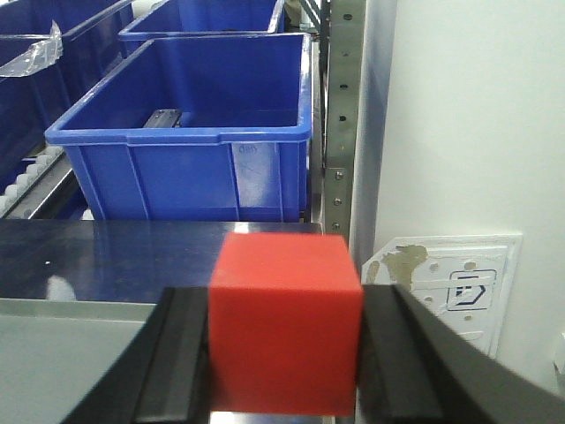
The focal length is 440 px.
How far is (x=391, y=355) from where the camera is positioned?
0.320 feet

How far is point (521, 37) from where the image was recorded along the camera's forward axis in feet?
2.19

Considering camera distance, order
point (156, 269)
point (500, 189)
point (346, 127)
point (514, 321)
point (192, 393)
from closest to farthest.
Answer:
point (192, 393), point (156, 269), point (346, 127), point (500, 189), point (514, 321)

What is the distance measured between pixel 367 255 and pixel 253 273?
818 millimetres

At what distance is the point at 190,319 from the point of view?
4.03 inches

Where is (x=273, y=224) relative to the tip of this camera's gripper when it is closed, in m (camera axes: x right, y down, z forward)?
(-0.014, 0.009, 0.487)

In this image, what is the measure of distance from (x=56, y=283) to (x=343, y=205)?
438mm

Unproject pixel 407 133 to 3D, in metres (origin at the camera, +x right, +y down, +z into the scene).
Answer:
(0.213, -0.108, 0.748)

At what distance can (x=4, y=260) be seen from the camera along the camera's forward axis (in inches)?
21.80

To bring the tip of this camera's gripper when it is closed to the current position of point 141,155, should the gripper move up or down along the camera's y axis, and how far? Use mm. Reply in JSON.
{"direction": "up", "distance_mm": 85}

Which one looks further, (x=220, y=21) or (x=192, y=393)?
(x=220, y=21)

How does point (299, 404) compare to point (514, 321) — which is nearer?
point (299, 404)

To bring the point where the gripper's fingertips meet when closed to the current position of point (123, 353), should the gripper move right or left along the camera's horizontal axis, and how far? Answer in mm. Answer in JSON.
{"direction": "left", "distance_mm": 32}

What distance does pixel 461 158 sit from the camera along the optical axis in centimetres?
76.4

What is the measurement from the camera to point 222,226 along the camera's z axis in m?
0.60

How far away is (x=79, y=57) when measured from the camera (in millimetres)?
1009

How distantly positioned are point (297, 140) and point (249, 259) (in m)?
0.45

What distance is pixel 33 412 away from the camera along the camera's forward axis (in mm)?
353

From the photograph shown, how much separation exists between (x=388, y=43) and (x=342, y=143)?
0.18 meters

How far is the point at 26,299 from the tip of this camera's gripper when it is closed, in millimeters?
430

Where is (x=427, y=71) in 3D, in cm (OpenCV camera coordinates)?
(23.0, -20.0, 69.8)

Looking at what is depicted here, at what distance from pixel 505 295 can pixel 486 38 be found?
514mm

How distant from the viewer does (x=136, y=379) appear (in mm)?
79

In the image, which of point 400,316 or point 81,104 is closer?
point 400,316

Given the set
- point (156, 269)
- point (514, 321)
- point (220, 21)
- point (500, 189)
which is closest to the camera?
point (156, 269)

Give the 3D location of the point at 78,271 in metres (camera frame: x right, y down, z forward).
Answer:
(-0.246, 0.090, 0.526)

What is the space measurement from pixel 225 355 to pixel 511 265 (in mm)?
906
